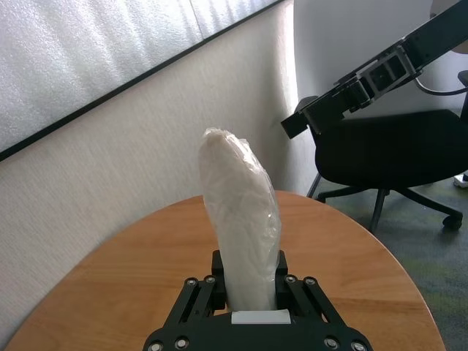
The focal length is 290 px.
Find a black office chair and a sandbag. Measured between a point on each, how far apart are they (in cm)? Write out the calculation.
Black office chair: pixel (395, 150), depth ≈ 97.8 cm
Sandbag: pixel (241, 220), depth ≈ 15.0 cm
Offset across the image ≈ 57.2 cm
Depth offset = 97.8 − 15.0 = 82.8 cm
Distance = √(offset across the image² + depth offset²) = √(57.2² + 82.8²) = 100.6 cm
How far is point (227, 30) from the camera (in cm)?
88.5
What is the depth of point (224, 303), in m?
0.144
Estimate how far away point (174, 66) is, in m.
0.743
